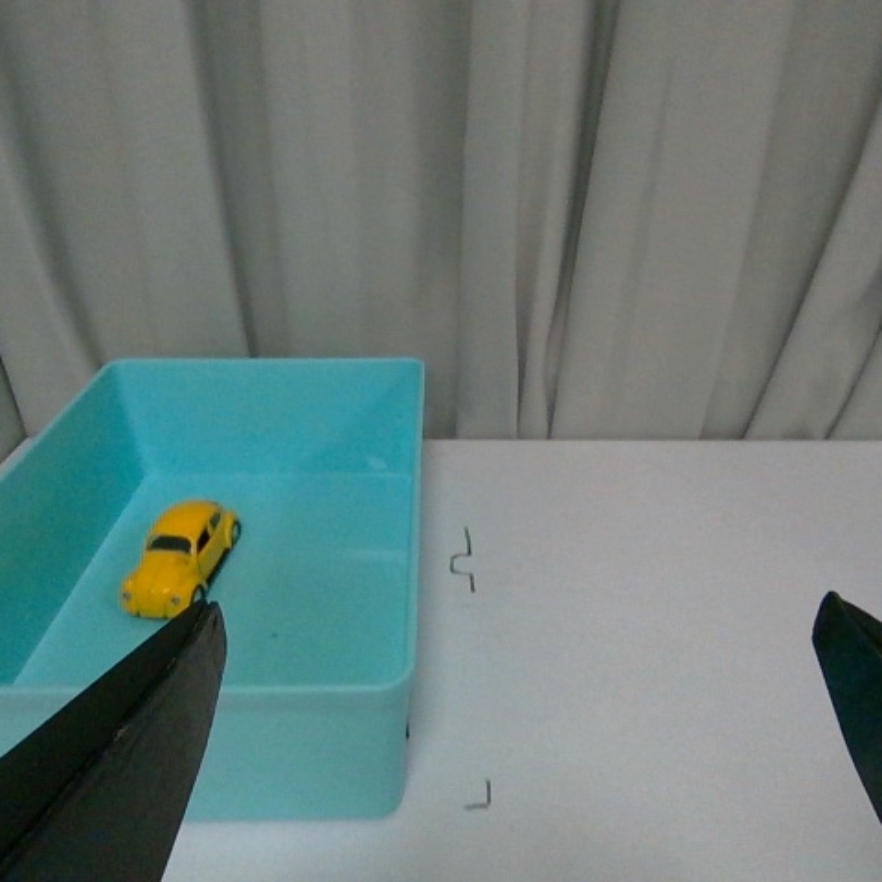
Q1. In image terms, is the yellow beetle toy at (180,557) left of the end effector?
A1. Yes.

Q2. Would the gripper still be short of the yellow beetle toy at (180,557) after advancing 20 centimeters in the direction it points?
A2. Yes.

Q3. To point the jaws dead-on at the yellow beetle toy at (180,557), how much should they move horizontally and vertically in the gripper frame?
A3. 16.7 centimeters to the left, 20.8 centimeters down.

